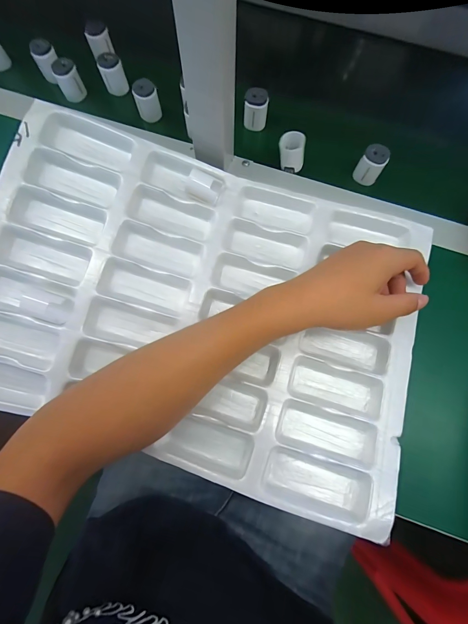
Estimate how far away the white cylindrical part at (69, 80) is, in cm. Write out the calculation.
Edges: (58, 57), (79, 103)
Real size ~ 6.7 cm
Size in the image = sqrt((79 - 58)**2 + (103 - 57)**2) = 51 px
Focal length ~ 300 px
Depth = focal length * real size / size in the image = 300 * 6.7 / 51 = 39.4 cm
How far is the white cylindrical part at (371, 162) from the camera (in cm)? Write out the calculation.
Edges: (383, 145), (359, 184)
Real size ~ 5.7 cm
Size in the image = sqrt((383 - 359)**2 + (184 - 145)**2) = 46 px
Depth = focal length * real size / size in the image = 300 * 5.7 / 46 = 37.2 cm
